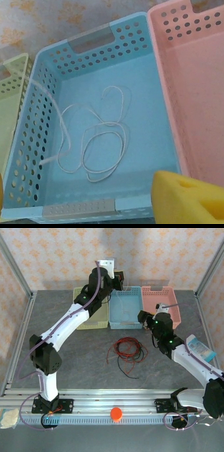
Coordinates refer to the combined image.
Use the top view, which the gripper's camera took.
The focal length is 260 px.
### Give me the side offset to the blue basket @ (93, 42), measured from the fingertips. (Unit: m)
Right: 0.030 m

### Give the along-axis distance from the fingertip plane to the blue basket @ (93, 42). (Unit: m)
0.373 m

